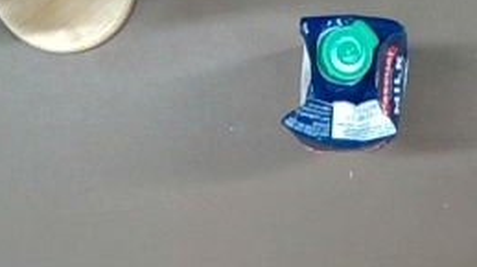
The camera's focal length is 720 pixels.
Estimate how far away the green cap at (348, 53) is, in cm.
40.4
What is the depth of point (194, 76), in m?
0.607
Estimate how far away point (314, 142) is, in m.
0.419
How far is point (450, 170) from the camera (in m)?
0.612
